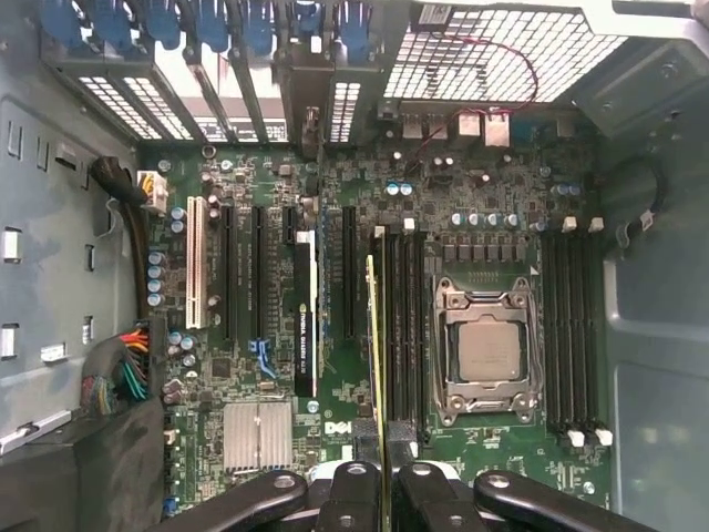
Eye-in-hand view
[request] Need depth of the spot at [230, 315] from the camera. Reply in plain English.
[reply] Approximately 293mm.
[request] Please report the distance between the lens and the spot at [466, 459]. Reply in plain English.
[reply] Close to 304mm.
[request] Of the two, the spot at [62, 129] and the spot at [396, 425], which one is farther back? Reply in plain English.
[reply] Farther: the spot at [62, 129]
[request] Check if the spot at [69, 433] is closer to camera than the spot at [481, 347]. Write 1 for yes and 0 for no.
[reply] 1
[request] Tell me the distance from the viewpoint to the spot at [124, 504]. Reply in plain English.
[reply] About 213mm from the camera.
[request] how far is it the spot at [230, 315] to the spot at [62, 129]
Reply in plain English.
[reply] roughly 142mm
